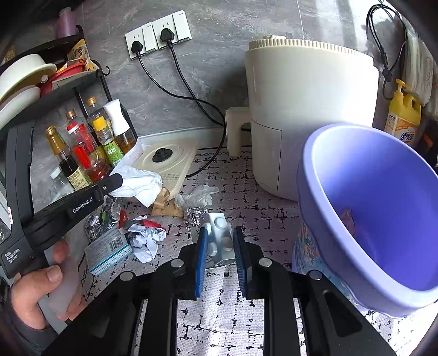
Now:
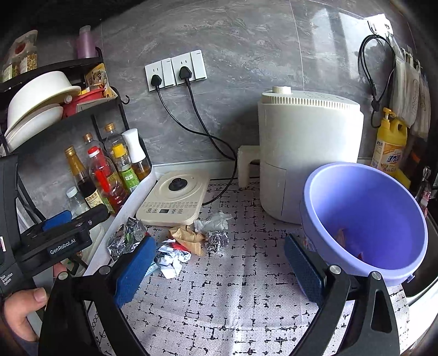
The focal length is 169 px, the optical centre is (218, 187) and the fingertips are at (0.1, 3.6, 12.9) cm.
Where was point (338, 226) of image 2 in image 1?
[345, 208]
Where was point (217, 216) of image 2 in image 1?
[200, 190]
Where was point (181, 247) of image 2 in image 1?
[153, 224]
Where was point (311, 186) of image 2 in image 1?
[313, 150]
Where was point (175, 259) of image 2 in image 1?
[148, 239]
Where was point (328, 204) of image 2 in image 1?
[335, 178]
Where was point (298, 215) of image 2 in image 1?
[295, 190]
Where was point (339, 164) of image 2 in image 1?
[348, 125]
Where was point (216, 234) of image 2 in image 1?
[195, 211]
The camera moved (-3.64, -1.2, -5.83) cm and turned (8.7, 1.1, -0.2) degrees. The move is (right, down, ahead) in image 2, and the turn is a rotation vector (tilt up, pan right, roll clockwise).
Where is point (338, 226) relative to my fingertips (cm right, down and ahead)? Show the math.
Same point in image 1: (345, 208)
Lens distortion: too large to triangulate
Depth by eye: about 24.9 cm
Right of the camera: about 22.3 cm
Down from the camera: about 7.3 cm
From the fingertips = (right, down, depth) - fingertips = (22.3, 7.3, 24.9) - (0.1, 3.6, 12.9) = (22.2, 3.7, 12.0) cm
If I closed now, would that point be between the fingertips? no
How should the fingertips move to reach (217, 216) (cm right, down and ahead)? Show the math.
Same point in image 1: (200, 190)
Lens distortion: small
With the camera's turn undone = (200, 190) rotated by (-8.7, -1.1, 0.2) degrees = (196, 216)
Parallax in x = 196 - 217 = -21 px
Pixels from centre = 196 - 218 = -22 px
Depth = (focal length * move right - pixels from centre * move ahead) / parallax = (169 * (-3.64) - (-22) * (-5.83)) / (-21) = (-615.16 - 128.26) / (-21) = -743.42 / (-21) = 35.4 cm
Right of the camera = (x - centre x) * depth / focal length = (217 - 218) * 35.4 / 169 = -0.2 cm
Down from the camera = (y - centre y) * depth / focal length = (216 - 187) * 35.4 / 169 = 6.1 cm
From the fingertips = (right, down, depth) - fingertips = (-0.2, 6.1, 35.4) - (0.1, 3.6, 12.9) = (-0.3, 2.5, 22.5) cm
If I closed now, would that point be between the fingertips? no
